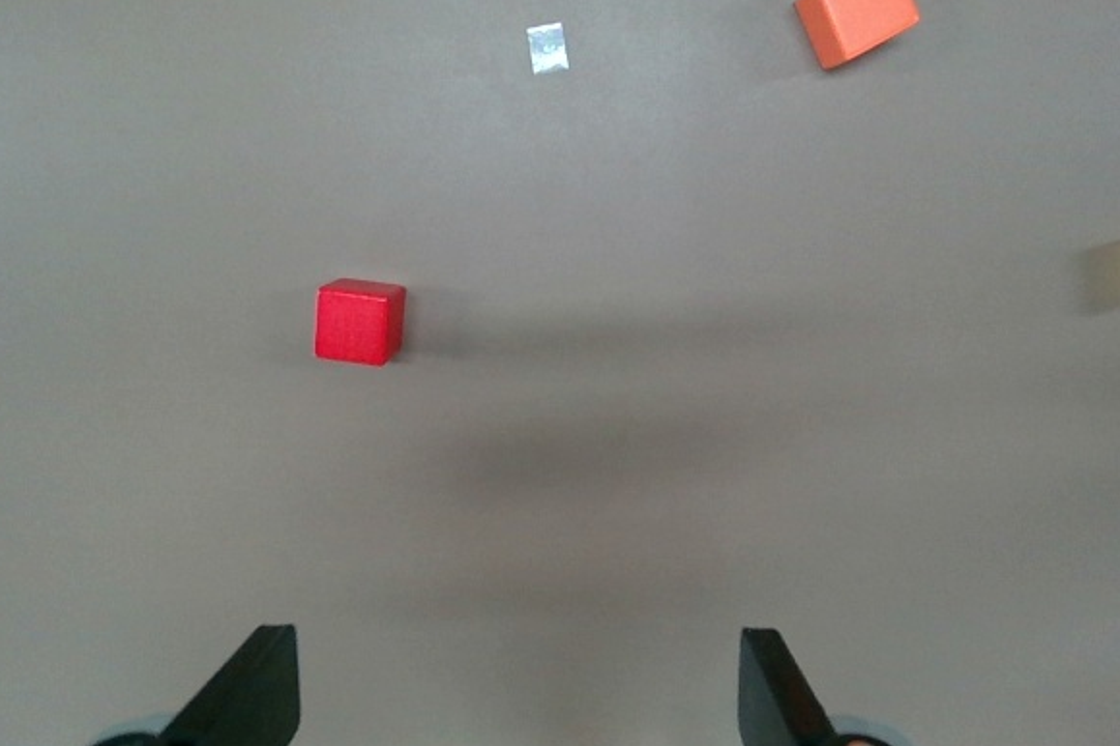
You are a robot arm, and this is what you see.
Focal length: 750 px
Would the red cube near (x=362, y=319) go between two walls 30 mm apart?
=> no
How far off is the red cube near (x=362, y=319) from whoever took this picture? (Unit: millimetres) Tell me briefly.
=> I'd say 507 mm.
distance from camera to the orange-red cube near (x=857, y=6)? (Unit: millimetres) Tell me briefly.
=> Around 450 mm.
